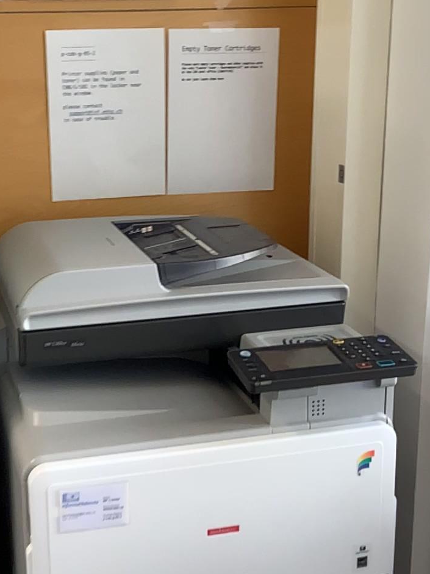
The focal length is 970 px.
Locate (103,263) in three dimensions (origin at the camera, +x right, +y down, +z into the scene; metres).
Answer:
(-0.16, -0.03, 1.38)

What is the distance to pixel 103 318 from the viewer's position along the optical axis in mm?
1298

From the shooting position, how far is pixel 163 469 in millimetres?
1202

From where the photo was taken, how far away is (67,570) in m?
1.20

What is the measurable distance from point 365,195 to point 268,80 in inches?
12.3

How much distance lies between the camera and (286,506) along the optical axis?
1270mm

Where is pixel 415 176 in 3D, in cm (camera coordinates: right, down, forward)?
(30, -17, 151)

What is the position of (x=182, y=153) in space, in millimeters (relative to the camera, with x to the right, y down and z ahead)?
(-61, -243, 1770)

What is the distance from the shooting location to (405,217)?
1543 millimetres

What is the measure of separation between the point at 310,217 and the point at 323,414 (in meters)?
0.57

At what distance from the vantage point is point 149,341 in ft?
4.57

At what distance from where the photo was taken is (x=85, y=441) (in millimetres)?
1220

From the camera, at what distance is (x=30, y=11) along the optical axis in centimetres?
161

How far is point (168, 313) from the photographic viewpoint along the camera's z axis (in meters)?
1.33
